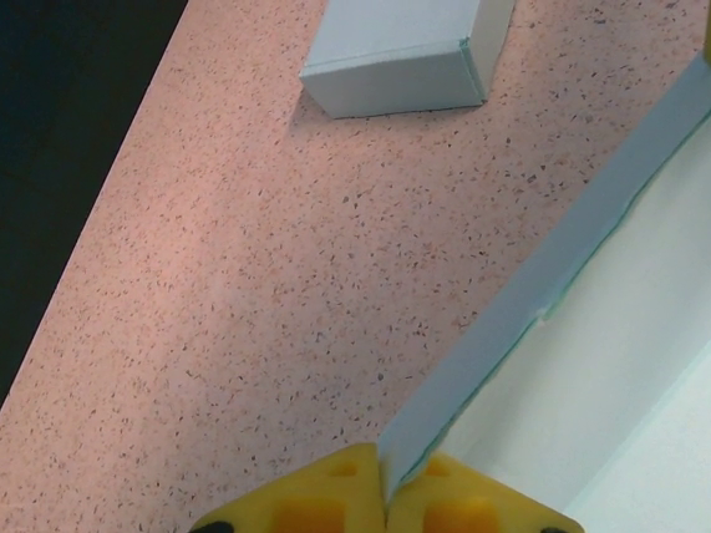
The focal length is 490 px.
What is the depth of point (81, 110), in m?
0.39
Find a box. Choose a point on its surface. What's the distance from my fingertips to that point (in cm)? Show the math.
Where the fingertips would meet: at (385, 476), depth ≈ 9.3 cm
Box: at (385, 56), depth ≈ 25.4 cm
Ahead = object depth - fingertip depth = 25.4 - 9.3 = 16.1 cm
Right of the fingertips ≈ 0.2 cm
Down from the fingertips ≈ -16.2 cm
Total distance = √(ahead² + right² + down²) = √(16.1² + 0.2² + (-16.2)²) = 22.8 cm
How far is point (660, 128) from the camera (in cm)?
7.9
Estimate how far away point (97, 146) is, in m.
0.41
